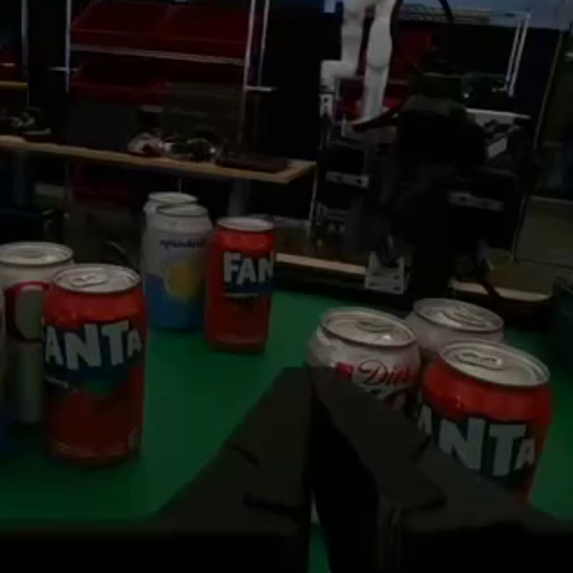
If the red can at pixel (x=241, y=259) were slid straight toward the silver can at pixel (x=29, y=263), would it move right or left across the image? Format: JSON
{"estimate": "left"}
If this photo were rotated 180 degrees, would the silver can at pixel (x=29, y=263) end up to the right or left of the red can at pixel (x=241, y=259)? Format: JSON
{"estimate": "right"}
